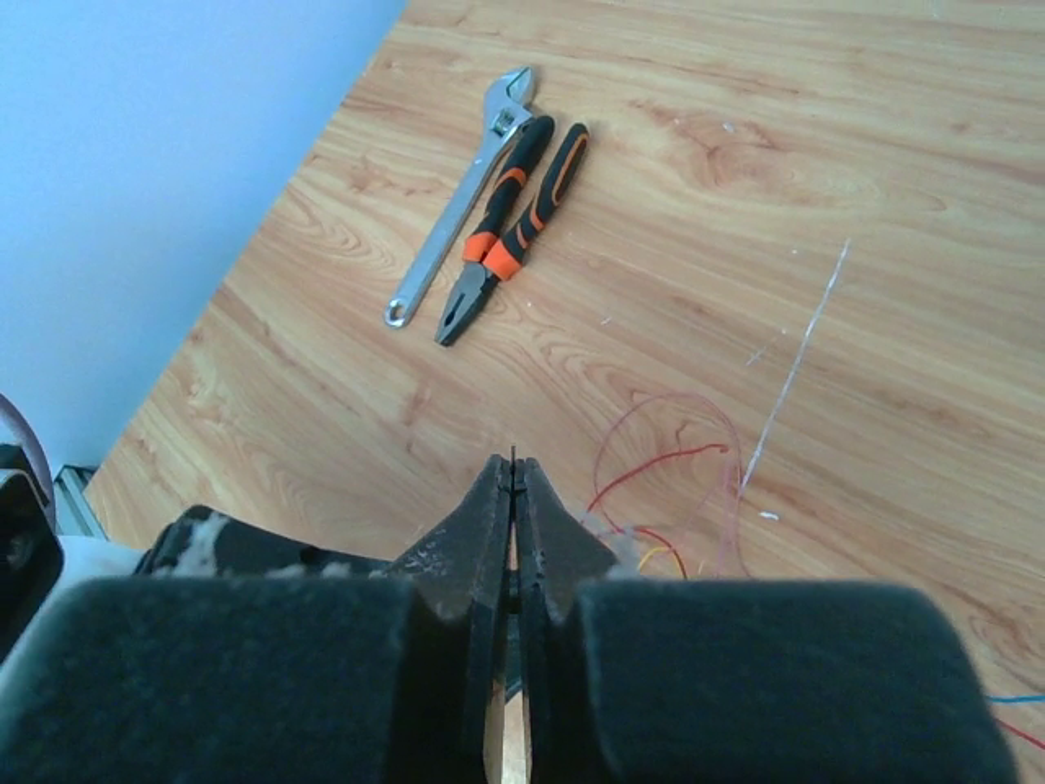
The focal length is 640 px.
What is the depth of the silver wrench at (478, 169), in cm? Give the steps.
True span ~ 24.0 cm
Opposite edges: (408, 322), (526, 67)
Span in pixels = sqrt((526 - 408)**2 + (322 - 67)**2) = 281 px
Distance = focal length * true span / span in pixels = 640 * 24.0 / 281 = 54.7 cm
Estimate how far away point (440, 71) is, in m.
0.616
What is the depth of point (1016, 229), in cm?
33.8
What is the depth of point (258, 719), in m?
0.030
